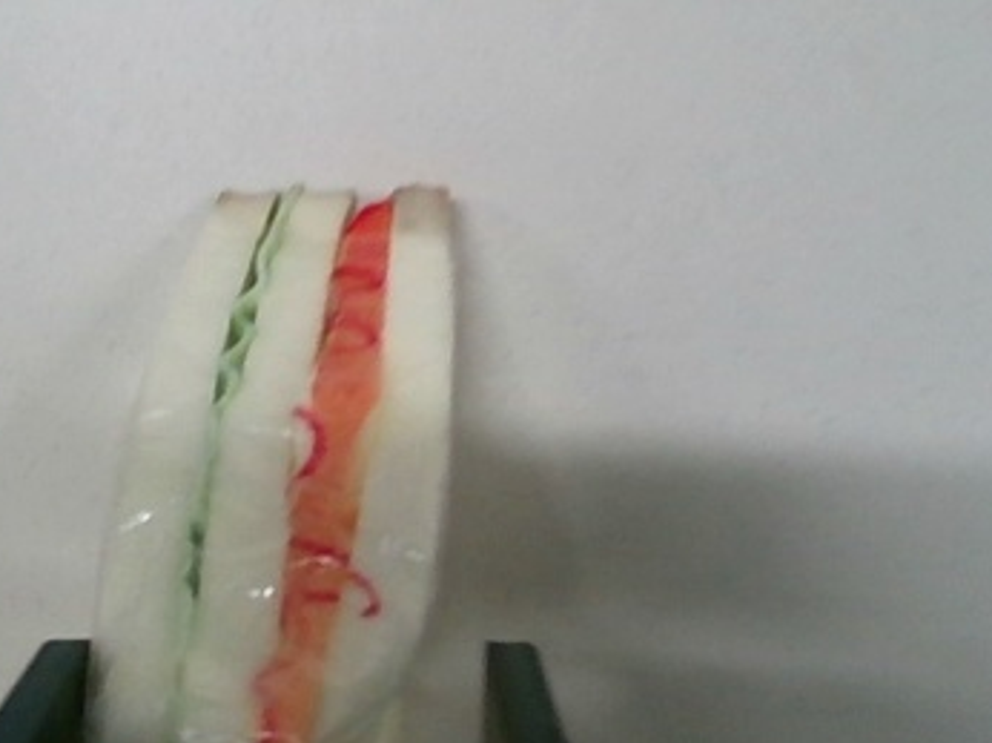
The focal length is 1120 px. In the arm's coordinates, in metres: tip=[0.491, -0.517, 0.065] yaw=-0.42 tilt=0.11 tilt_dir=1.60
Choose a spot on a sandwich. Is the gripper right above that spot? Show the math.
Sandwich: pixel (285, 549)
Where the gripper would land: (295, 689)
Error right in the image ≈ 0.002 m
Error up in the image ≈ 0.026 m
Image right, in the arm's axes = (cos(yaw), sin(yaw)) = (cos(-0.42), sin(-0.42)) = (0.913, -0.408)
Image up, in the arm's axes = (-sin(yaw), cos(yaw)) = (0.408, 0.913)
Move = error right × image right + error up × image up = 0.002 × (0.913, -0.408) + 0.026 × (0.408, 0.913) = (0.012, 0.023) m
Target = tip + move = (0.491, -0.517) + (0.012, 0.023) = (0.503, -0.494) m
Distance to move = √(0.012² + 0.023²) = 0.026 m
Lined up (within 0.02 m)? 0.026 ≥ 0.02, so no
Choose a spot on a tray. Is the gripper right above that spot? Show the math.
Tray: pixel (830, 61)
Where the gripper would land: (295, 689)
Error right in the image ≈ 0.097 m
Error up in the image ≈ 0.099 m
Image right, in the arm's axes = (cos(yaw), sin(yaw)) = (cos(-0.42), sin(-0.42)) = (0.913, -0.408)
Image up, in the arm's axes = (-sin(yaw), cos(yaw)) = (0.408, 0.913)
Move = error right × image right + error up × image up = 0.097 × (0.913, -0.408) + 0.099 × (0.408, 0.913) = (0.129, 0.051) m
Target = tip + move = (0.491, -0.517) + (0.129, 0.051) = (0.620, -0.466) m
Distance to move = √(0.129² + 0.051²) = 0.139 m
Lined up (within 0.02 m)? 0.139 ≥ 0.02, so no
